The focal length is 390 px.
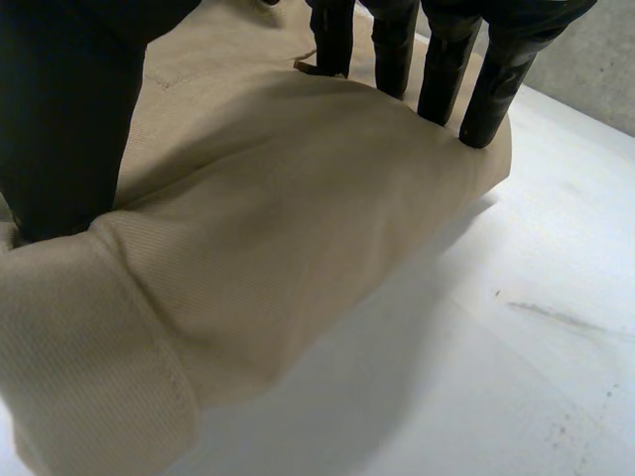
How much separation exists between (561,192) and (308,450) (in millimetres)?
256

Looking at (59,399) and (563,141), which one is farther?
(563,141)

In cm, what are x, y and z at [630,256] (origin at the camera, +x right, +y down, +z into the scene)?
(18.5, 1.3, 22.6)

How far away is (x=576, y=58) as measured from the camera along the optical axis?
0.538 metres

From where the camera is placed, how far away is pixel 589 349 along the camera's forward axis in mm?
154

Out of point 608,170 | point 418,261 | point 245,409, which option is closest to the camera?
point 245,409

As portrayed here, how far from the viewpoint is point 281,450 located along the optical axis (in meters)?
0.104

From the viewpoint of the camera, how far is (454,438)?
0.364ft

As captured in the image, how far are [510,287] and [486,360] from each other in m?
0.049

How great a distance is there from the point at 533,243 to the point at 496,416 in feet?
0.384

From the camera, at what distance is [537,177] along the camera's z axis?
0.281 meters

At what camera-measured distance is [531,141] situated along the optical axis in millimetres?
347

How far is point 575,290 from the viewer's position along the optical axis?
0.183 metres

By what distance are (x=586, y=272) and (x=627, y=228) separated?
3.60 inches

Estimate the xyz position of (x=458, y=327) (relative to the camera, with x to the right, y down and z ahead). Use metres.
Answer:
(0.054, 0.035, 0.145)

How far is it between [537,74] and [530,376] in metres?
0.586

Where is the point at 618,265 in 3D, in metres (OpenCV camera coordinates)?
(0.168, 0.017, 0.213)

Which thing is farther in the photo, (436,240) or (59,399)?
(436,240)

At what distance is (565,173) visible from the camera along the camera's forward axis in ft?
1.000

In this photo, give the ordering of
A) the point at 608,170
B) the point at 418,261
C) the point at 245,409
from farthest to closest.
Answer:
1. the point at 608,170
2. the point at 418,261
3. the point at 245,409

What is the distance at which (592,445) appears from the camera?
120mm

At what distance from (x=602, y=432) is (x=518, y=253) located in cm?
8.9

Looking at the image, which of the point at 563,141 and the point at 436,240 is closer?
the point at 436,240
